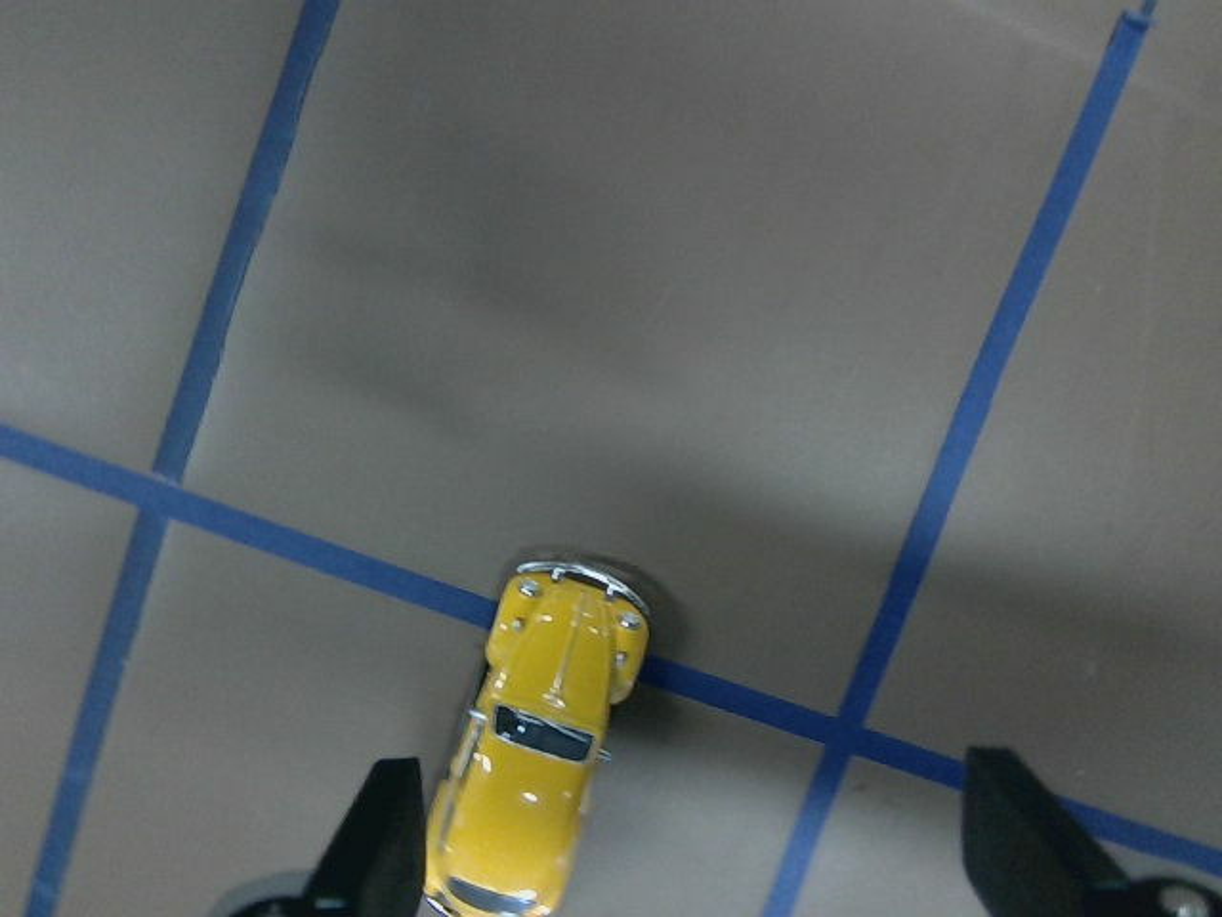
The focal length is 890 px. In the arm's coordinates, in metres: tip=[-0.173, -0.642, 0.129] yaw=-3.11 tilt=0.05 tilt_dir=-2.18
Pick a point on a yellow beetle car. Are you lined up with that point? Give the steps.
Yellow beetle car: pixel (569, 629)
Spot straight below the gripper: (645, 613)
Error right in the picture: about -0.024 m
Error up in the picture: about -0.001 m
Picture right, in the arm's axes = (cos(yaw), sin(yaw)) = (cos(-3.11), sin(-3.11)) = (-1.000, -0.032)
Picture up, in the arm's axes = (-sin(yaw), cos(yaw)) = (0.032, -1.000)
Move = error right * picture right + error up * picture up = -0.024 * (-1.000, -0.032) + (-0.001) * (0.032, -1.000) = (0.024, 0.002) m
Goal = tip + move = (-0.173, -0.642) + (0.024, 0.002) = (-0.149, -0.640) m
Distance to move = sqrt(0.024^2 + 0.002^2) = 0.024 m
Lined up (within 0.02 m)? 0.024 >= 0.02, so no
